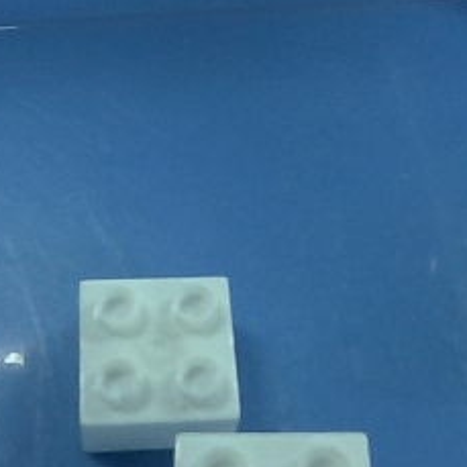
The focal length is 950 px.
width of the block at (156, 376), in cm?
3.1cm

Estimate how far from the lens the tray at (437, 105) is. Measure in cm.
25.6cm

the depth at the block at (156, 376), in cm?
18.9cm

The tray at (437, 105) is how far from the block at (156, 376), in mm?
117mm

